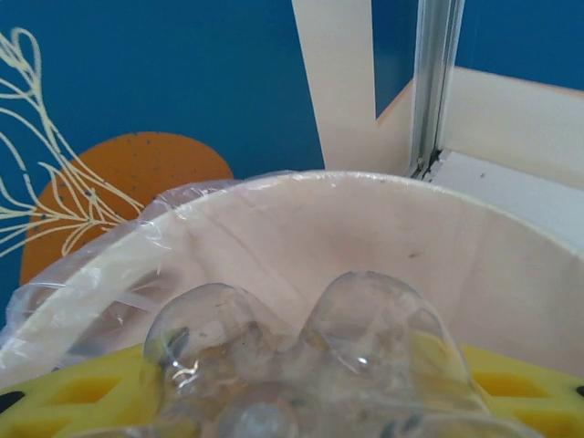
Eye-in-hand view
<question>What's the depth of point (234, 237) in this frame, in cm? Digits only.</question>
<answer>19.5</answer>
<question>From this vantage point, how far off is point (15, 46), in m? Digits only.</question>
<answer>0.151</answer>
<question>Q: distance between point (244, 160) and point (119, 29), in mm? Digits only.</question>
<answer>129</answer>
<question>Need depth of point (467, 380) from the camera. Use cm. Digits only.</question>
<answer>6.7</answer>
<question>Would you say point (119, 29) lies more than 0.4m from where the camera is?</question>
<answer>nope</answer>
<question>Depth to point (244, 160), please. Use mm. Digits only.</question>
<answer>289</answer>
